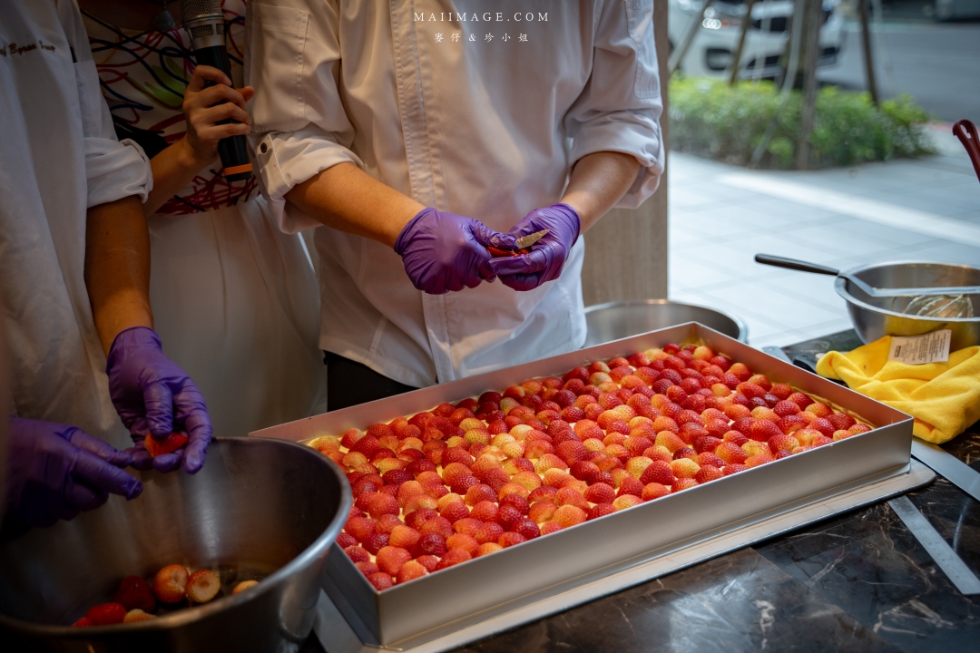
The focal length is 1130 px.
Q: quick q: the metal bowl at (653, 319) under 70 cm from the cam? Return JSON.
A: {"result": false}
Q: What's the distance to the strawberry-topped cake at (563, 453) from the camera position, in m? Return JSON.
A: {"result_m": 1.272}
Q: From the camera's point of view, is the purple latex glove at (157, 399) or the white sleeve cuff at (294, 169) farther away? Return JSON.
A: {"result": "white sleeve cuff"}
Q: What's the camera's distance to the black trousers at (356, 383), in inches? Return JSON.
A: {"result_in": 58.2}
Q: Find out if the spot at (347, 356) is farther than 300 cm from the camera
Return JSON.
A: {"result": false}
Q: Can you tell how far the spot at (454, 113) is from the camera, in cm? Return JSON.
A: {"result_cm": 136.7}
